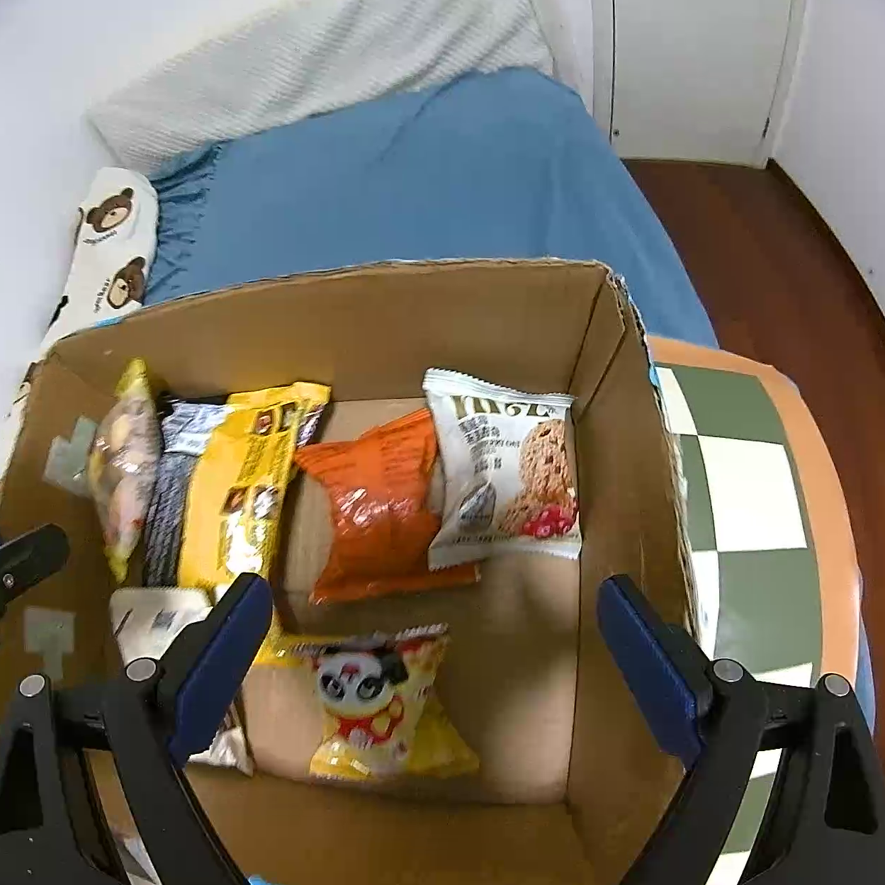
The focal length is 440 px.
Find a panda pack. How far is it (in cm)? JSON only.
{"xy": [380, 699], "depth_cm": 17.0}
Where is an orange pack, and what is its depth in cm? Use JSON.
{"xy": [380, 508], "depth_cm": 20.6}
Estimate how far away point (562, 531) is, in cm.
21.1
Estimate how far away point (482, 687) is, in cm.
20.5
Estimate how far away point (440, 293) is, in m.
0.18
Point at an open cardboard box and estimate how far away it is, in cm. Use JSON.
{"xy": [365, 317], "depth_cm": 19.6}
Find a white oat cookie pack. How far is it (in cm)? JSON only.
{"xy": [507, 472], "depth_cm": 19.7}
